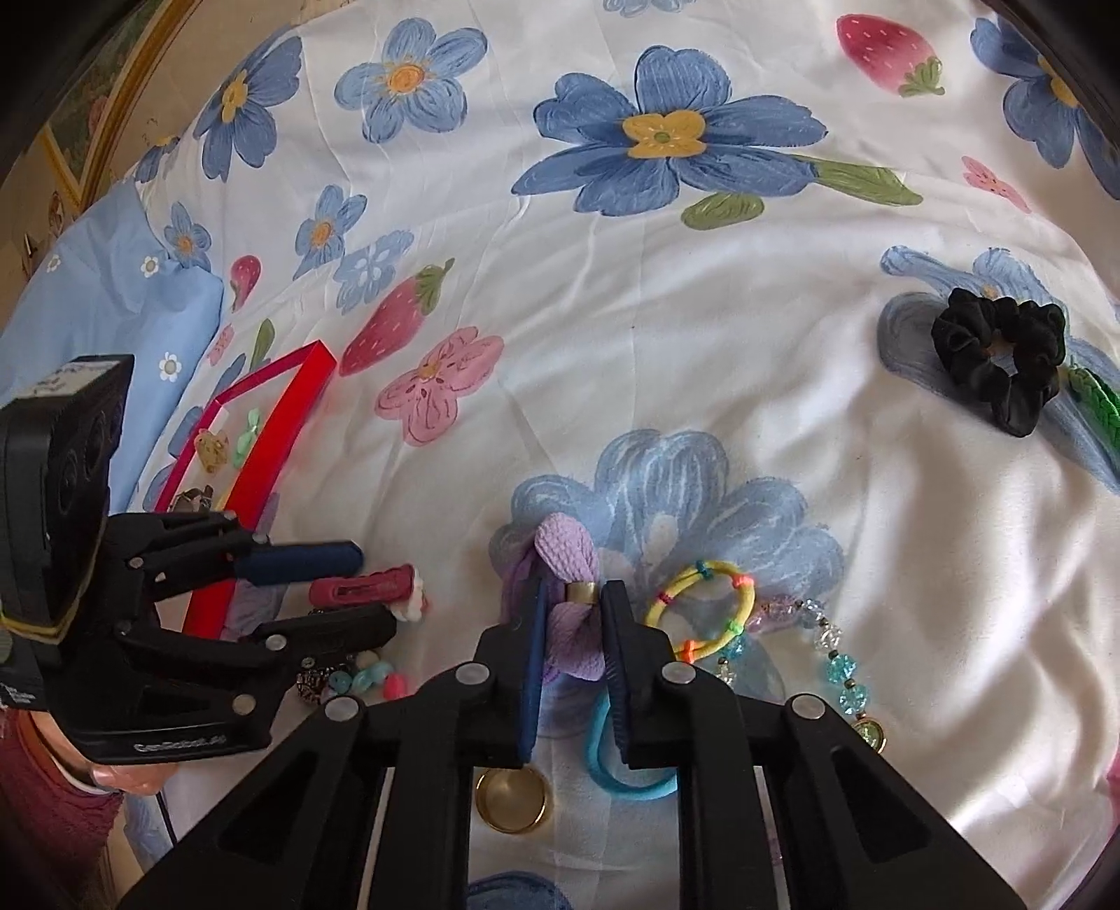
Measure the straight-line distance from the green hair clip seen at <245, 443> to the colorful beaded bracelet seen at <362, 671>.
approximately 10.0 inches
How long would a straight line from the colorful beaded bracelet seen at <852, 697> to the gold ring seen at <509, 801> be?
approximately 3.8 inches
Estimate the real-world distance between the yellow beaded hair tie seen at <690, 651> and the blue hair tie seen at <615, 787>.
approximately 1.6 inches
